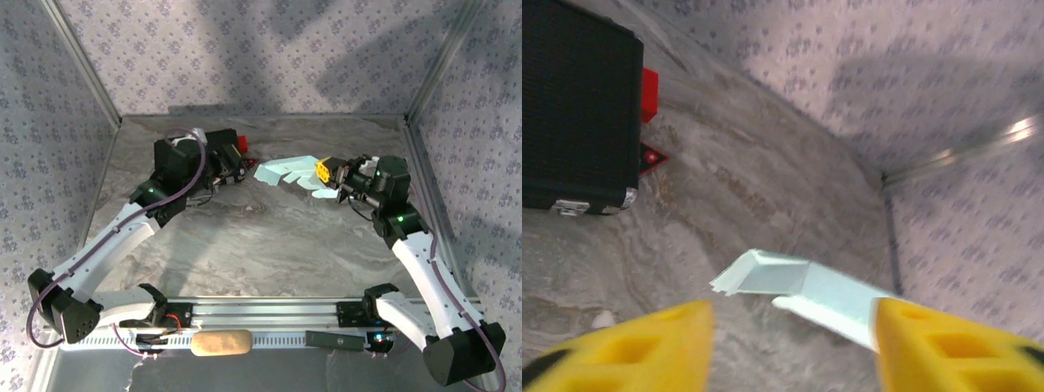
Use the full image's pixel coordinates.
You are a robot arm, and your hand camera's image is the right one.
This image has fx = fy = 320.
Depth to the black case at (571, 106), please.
287 mm
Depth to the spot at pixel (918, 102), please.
660 mm
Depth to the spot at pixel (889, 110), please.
685 mm
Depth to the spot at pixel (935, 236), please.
784 mm
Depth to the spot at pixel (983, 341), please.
65 mm
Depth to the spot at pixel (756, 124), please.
562 mm
